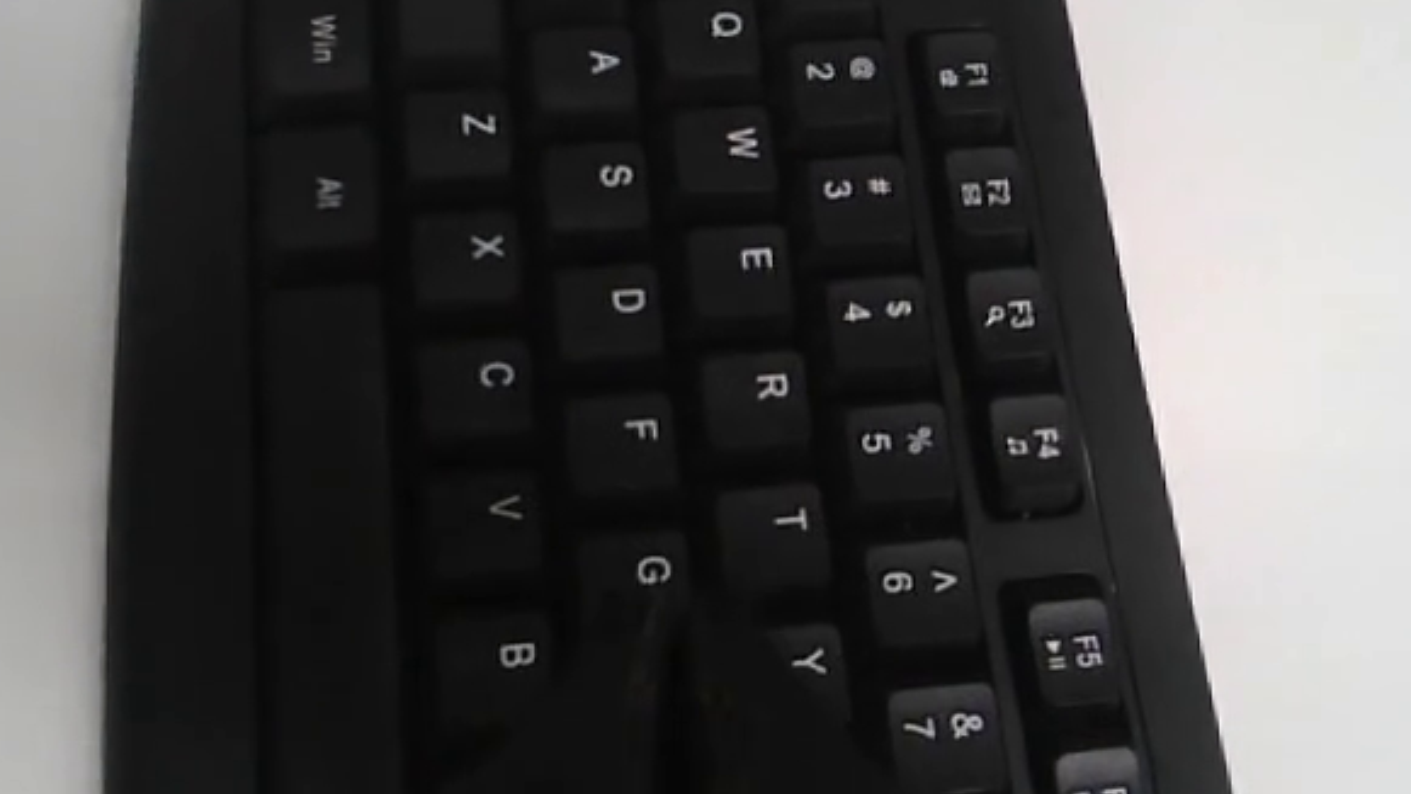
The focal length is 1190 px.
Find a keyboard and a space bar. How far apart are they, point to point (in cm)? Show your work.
Keyboard: pixel (615, 229), depth ≈ 16.9 cm
Space bar: pixel (329, 569), depth ≈ 15.5 cm
Difference in the image plane ≈ 5.9 cm
Depth difference = 16.9 − 15.5 = 1.4 cm
Total distance = √(difference in the image plane² + depth difference²) = √(5.9² + 1.4²) = 6.1 cm
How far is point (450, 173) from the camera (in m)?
0.169
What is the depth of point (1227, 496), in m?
0.190
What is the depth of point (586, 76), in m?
0.175
